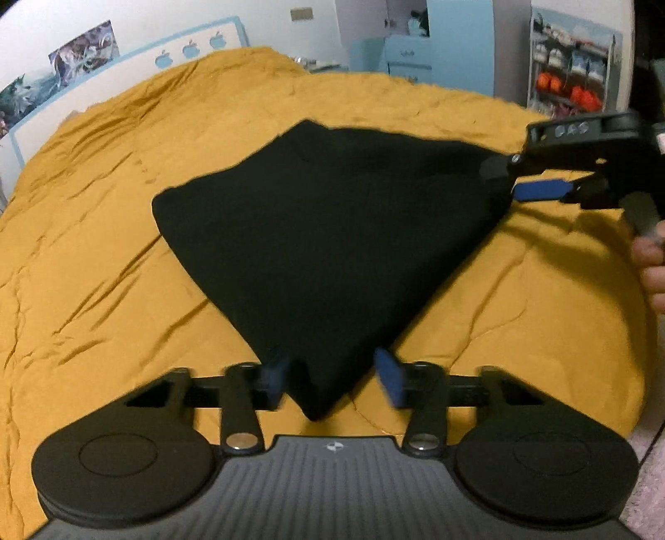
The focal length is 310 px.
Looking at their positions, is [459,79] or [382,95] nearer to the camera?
[382,95]

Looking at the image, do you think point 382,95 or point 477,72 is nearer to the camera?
point 382,95

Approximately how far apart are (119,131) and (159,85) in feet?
1.047

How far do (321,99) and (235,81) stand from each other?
28.84 inches

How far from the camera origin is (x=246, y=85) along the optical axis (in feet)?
3.893

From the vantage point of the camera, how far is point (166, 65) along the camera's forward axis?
50.90 inches

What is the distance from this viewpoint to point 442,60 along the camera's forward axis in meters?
1.305

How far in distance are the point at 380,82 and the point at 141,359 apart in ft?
3.351

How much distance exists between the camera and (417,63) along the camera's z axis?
4.811 feet

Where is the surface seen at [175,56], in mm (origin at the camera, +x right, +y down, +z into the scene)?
(-908, -1319, 1288)

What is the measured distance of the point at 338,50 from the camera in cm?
175.7

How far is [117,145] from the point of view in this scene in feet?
3.421

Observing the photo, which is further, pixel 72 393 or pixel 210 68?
pixel 210 68

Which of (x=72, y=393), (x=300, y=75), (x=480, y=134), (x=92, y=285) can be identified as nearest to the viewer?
(x=72, y=393)

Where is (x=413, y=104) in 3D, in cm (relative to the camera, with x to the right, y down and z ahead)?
(20.6, -45.0, 67.4)

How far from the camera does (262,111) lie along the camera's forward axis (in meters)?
0.843

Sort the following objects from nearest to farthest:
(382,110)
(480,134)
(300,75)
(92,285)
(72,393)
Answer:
(72,393) < (92,285) < (480,134) < (382,110) < (300,75)

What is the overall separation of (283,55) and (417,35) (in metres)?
0.846

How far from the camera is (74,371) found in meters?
0.266

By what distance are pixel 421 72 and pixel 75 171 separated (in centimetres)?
190.8

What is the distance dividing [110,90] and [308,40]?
1297 millimetres

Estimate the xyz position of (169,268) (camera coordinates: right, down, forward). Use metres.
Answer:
(-0.206, -0.019, 0.358)

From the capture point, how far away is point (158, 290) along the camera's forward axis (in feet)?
1.092
